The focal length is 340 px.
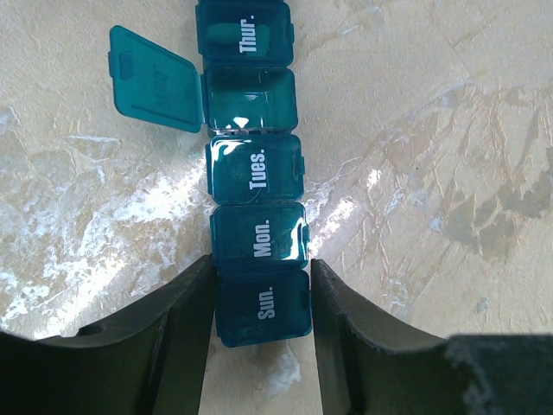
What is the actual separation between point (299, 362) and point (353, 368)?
107 millimetres

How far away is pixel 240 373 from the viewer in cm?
15.8

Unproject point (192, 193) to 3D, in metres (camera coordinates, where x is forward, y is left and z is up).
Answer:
(0.156, 0.042, 0.008)

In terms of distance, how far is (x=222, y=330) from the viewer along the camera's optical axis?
133 millimetres

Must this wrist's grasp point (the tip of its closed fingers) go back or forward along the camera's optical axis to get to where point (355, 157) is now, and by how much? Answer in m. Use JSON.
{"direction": "forward", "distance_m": 0.025}

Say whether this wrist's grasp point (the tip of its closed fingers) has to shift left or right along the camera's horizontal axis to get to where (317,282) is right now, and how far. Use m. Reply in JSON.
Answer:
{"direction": "right", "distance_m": 0.021}

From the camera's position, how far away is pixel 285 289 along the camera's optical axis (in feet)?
0.458

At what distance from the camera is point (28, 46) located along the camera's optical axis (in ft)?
0.471

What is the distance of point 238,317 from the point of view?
135 mm

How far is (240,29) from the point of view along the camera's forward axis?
0.454 feet

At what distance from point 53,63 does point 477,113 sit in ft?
0.706

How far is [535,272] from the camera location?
7.66 inches

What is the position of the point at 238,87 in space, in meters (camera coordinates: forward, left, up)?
(0.141, 0.018, 0.052)

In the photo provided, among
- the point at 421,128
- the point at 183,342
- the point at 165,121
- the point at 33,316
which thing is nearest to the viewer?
the point at 183,342

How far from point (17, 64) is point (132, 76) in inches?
2.99

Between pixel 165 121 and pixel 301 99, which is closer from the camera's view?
pixel 165 121

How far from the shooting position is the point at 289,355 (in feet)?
0.536

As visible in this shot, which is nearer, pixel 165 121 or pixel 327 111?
pixel 165 121

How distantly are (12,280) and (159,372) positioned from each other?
4.23 inches

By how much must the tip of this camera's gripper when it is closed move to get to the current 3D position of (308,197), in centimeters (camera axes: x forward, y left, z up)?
(1.9, -2.1, 3.1)

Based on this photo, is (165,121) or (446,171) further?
(446,171)

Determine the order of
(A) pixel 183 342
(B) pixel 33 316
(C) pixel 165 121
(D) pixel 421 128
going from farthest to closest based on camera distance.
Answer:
(D) pixel 421 128
(B) pixel 33 316
(C) pixel 165 121
(A) pixel 183 342

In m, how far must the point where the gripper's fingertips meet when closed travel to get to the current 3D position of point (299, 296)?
0.021

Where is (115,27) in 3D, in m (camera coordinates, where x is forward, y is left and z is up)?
(0.102, 0.051, 0.056)

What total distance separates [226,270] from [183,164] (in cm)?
5.5

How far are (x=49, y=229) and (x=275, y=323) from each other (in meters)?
0.105

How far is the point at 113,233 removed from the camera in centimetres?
14.8
